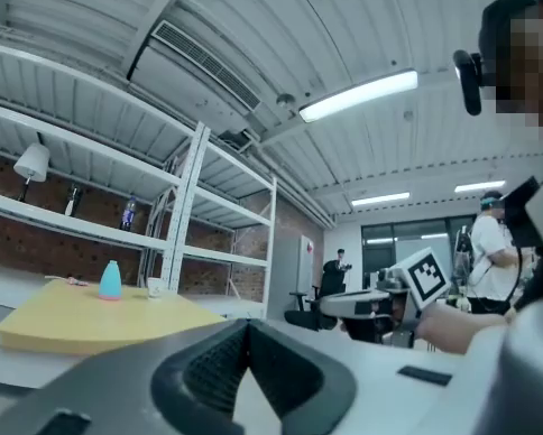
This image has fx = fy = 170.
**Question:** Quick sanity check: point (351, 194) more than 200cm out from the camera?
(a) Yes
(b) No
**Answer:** a

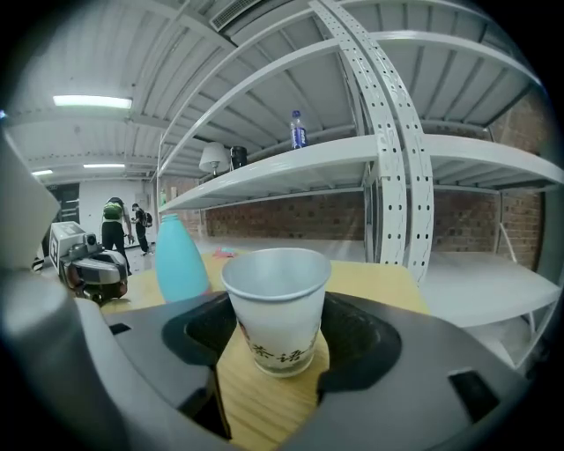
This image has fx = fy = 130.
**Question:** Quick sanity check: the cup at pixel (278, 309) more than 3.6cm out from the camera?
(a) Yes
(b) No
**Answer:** a

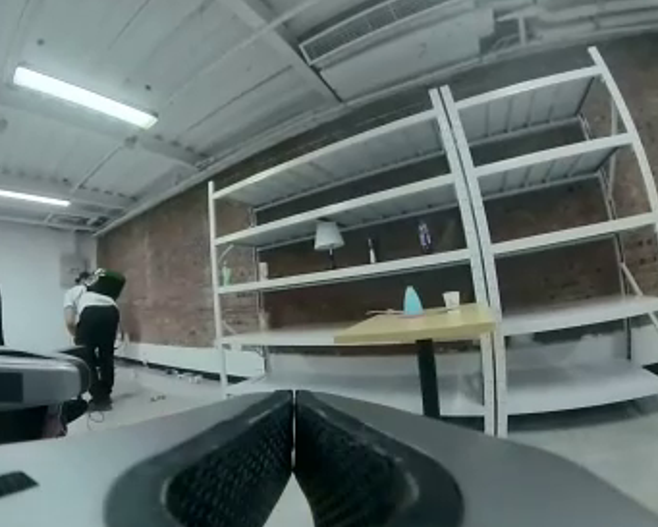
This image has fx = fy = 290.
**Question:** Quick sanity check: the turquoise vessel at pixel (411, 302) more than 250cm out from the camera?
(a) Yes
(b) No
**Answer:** b

